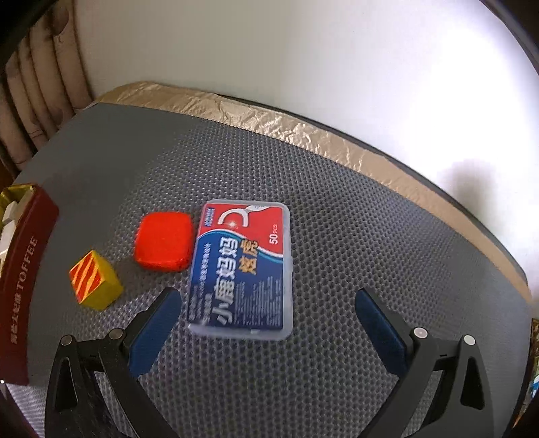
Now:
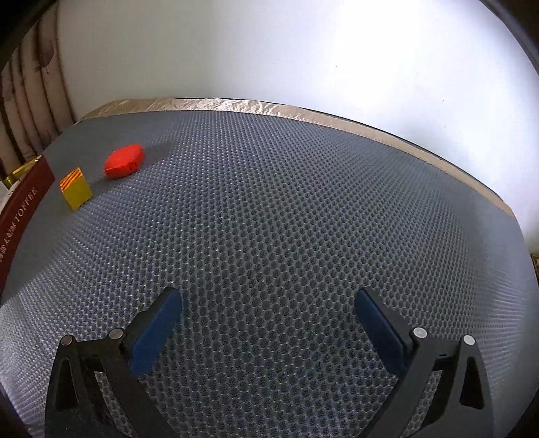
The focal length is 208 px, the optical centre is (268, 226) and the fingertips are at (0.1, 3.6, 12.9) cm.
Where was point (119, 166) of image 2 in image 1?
[161, 262]
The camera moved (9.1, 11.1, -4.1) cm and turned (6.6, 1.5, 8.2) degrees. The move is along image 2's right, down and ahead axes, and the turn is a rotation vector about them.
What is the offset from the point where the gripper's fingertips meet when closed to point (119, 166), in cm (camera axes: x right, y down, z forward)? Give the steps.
Same point in image 1: (161, 262)
Lens distortion: too large to triangulate
Estimated depth ≈ 17.9 cm
Right of the camera ≈ -16.3 cm
Down from the camera ≈ -6.7 cm
Offset = (right, down, depth) - fingertips = (-16.3, -6.7, 17.9) - (0.1, 3.6, 12.9) = (-16.4, -10.3, 5.0) cm
Between the fingers? no
